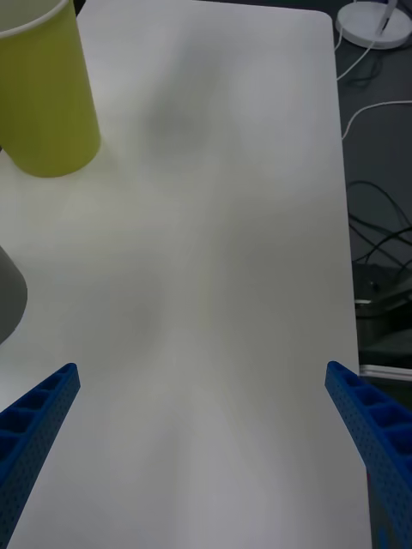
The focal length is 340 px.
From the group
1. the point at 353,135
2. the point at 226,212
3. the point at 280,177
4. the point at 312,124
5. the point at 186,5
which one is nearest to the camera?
the point at 226,212

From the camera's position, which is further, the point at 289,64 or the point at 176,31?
the point at 176,31

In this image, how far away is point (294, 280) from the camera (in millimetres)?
485

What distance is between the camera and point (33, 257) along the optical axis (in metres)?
0.498

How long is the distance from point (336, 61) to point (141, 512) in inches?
105.22

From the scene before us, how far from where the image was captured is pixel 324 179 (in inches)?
22.71

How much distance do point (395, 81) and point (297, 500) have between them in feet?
8.366

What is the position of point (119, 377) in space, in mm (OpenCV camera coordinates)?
(-106, 127, 419)

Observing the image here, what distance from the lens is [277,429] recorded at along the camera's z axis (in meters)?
0.394

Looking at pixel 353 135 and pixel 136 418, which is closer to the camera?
pixel 136 418

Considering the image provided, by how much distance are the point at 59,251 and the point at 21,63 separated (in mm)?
241

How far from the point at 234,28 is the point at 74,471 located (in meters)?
0.939

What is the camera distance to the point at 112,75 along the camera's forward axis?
707mm

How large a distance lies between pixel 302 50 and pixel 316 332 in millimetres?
670

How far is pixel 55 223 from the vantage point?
0.528 meters

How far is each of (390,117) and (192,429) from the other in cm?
222.0

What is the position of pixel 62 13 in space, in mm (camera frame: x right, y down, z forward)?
(-166, -308, 390)

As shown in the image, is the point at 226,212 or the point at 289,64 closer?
the point at 226,212

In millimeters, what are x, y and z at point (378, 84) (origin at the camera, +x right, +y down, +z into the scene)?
(1096, -1206, 2097)

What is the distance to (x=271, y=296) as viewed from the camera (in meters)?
0.473

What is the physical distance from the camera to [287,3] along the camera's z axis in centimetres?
250.8

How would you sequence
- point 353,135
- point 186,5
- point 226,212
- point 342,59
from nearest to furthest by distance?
point 226,212 < point 186,5 < point 353,135 < point 342,59

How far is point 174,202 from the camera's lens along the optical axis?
0.549 m
